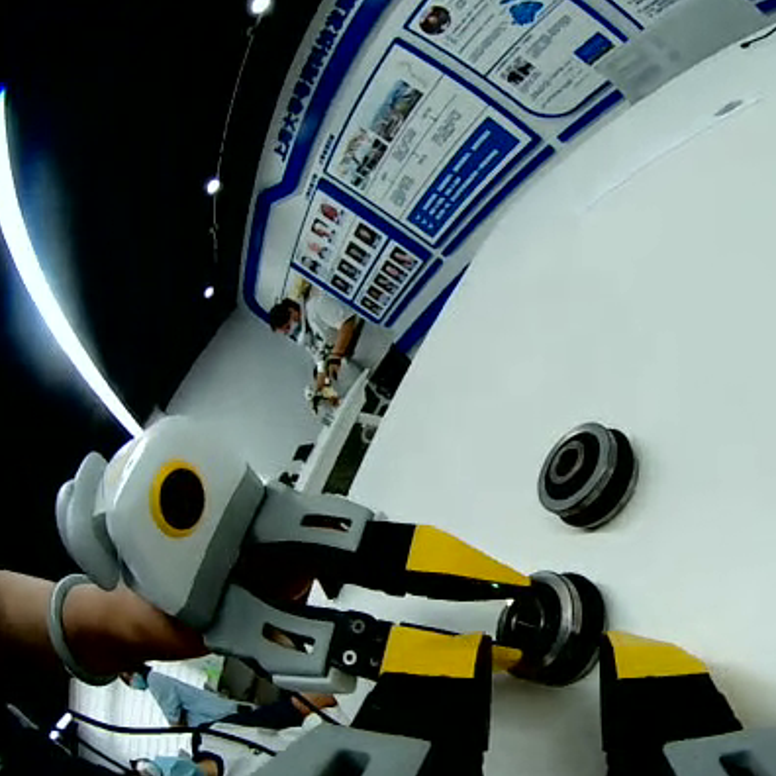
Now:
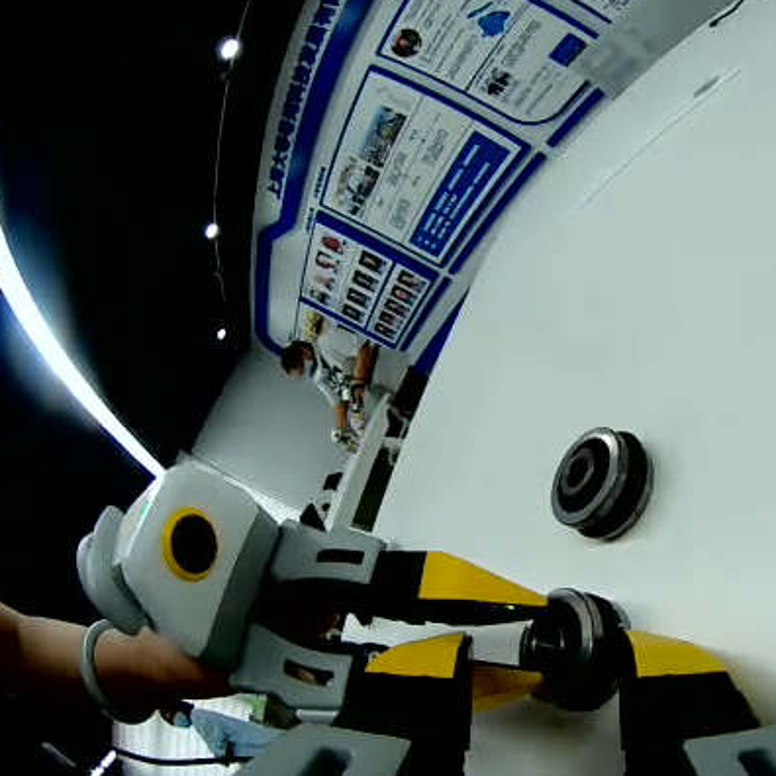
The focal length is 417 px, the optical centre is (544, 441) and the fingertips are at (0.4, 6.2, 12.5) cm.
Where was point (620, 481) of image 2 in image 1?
[607, 474]
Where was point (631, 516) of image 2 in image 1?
[615, 508]
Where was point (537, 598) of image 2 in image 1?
[521, 578]
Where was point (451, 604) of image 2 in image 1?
[437, 578]
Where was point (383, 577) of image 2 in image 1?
[369, 546]
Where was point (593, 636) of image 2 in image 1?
[572, 618]
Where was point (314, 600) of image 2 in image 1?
[295, 564]
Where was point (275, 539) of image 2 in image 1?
[260, 500]
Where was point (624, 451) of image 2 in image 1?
[613, 447]
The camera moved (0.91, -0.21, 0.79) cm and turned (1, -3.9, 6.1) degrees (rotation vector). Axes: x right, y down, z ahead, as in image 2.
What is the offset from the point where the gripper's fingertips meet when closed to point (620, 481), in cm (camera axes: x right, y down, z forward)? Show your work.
In image 1: (607, 474)
Lens distortion: small
With the camera's turn undone = (607, 474) rotated by (-1, 3.9, -6.1) degrees = (640, 473)
Shift in x = 640 − 620 = 20 px
Pixels from centre = 640 − 544 = 96 px
Depth = (focal length × move right − pixels from centre × move ahead) / shift = (417 × 0.91 − 96 × 0.79) / 20 = (379.47 − 75.84) / 20 = 303.63 / 20 = 15.2 cm
Right of the camera = (x − centre x) × depth / focal length = (620 − 544) × 15.2 / 417 = 2.8 cm
Down from the camera = (y − centre y) × depth / focal length = (481 − 441) × 15.2 / 417 = 1.5 cm
Offset = (right, down, depth) − fingertips = (2.8, 1.5, 15.2) − (0.4, 6.2, 12.5) = (2.4, -4.7, 2.7) cm
Between the fingers? no
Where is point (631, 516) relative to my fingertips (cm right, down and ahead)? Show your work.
In image 1: (615, 508)
Lens distortion: too large to triangulate
Estimated depth ≈ 14.6 cm
Right of the camera = (x − centre x) × depth / focal length = (631 − 544) × 14.6 / 417 = 3.0 cm
Down from the camera = (y − centre y) × depth / focal length = (516 − 441) × 14.6 / 417 = 2.6 cm
Offset = (right, down, depth) − fingertips = (3.0, 2.6, 14.6) − (0.4, 6.2, 12.5) = (2.6, -3.6, 2.1) cm
Between the fingers? no
